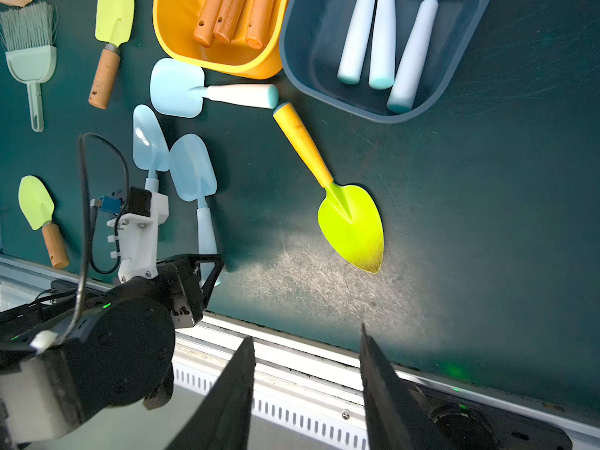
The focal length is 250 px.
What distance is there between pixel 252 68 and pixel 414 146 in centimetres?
19.2

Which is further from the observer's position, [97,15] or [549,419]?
[97,15]

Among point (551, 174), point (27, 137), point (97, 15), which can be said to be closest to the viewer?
point (551, 174)

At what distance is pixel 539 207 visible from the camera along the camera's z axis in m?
0.254

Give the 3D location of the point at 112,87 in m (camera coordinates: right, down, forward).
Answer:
(-0.287, -0.196, 0.379)

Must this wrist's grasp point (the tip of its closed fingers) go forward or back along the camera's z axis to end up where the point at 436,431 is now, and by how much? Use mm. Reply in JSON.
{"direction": "back", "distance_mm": 34}

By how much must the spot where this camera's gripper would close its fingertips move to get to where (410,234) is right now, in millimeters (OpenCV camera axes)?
(124, -37, 200)

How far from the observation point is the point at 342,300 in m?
0.333

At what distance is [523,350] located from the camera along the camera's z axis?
11.00 inches

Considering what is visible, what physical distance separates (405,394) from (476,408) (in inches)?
12.48

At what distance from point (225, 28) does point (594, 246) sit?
17.66 inches

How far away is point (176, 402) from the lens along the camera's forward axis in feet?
1.469

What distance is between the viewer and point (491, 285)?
10.96 inches

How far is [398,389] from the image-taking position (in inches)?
2.88

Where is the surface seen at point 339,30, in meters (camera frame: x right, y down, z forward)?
(0.045, -0.209, 0.282)

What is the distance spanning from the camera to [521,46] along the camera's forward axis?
238 mm

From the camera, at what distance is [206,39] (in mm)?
296

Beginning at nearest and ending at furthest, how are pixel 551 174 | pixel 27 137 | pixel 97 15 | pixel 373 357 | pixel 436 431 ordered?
pixel 436 431
pixel 373 357
pixel 551 174
pixel 97 15
pixel 27 137

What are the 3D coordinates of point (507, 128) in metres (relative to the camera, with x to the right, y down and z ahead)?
(0.212, -0.092, 0.252)

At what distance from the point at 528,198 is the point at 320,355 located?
0.297m

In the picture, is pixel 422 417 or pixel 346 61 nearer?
pixel 422 417

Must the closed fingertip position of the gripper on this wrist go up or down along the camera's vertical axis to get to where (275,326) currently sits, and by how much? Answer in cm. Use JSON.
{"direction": "down", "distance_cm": 8.9}

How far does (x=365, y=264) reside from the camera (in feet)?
1.019

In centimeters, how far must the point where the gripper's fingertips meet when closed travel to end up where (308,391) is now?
31.8

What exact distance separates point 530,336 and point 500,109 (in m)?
0.227

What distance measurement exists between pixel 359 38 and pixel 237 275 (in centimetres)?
31.8
